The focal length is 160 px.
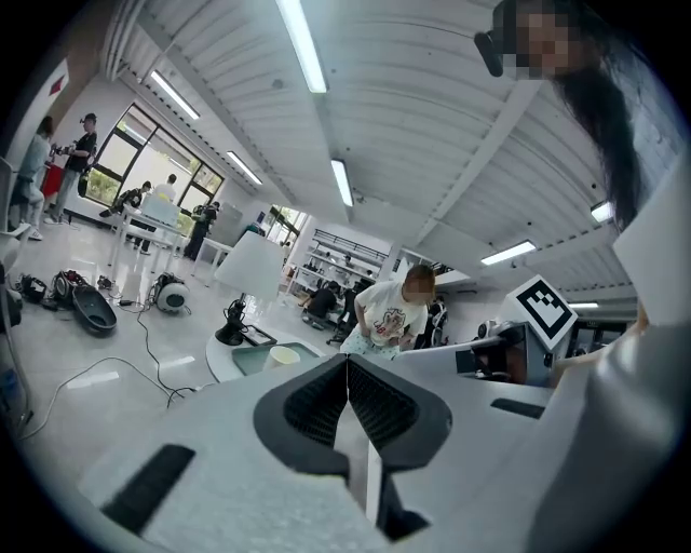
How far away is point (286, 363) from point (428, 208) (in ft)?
10.704

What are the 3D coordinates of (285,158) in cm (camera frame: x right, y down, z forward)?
(-123.1, -240.0, 279.8)

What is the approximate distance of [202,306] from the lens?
169.7 centimetres

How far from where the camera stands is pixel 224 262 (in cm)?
41.3

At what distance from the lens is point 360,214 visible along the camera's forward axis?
157.87 inches

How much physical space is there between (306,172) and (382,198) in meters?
1.711

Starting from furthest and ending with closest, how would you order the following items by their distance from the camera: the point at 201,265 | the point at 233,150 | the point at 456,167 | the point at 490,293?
the point at 490,293 → the point at 201,265 → the point at 233,150 → the point at 456,167

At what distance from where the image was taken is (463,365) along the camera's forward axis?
0.321 feet

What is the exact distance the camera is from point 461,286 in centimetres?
494.9

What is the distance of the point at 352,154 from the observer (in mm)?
2215

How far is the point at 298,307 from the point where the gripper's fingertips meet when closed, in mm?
3686

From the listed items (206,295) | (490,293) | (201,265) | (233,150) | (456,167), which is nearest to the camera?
(456,167)

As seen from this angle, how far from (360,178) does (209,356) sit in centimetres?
317.9

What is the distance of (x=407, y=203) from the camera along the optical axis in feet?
9.392

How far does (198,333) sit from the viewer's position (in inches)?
47.43

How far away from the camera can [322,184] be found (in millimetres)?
3309

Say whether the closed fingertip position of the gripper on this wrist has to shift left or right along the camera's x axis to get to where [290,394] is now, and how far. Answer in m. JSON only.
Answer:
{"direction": "left", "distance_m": 0.031}

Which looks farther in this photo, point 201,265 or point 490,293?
point 490,293

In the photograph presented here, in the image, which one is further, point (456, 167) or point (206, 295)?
point (206, 295)

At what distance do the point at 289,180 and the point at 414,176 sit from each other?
2.997 metres

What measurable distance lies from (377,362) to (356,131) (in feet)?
8.408

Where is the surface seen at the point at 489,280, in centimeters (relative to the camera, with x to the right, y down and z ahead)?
(412.6, 13.6, 379.8)

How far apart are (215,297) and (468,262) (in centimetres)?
558.9

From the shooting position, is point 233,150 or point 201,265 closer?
point 233,150

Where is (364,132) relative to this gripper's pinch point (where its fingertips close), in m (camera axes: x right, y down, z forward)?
(0.232, -1.924, 1.605)

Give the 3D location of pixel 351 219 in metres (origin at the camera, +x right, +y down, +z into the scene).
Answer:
(0.149, -1.524, 4.307)

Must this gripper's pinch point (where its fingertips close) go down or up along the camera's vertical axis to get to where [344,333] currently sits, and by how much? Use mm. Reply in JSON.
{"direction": "down", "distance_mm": 955}
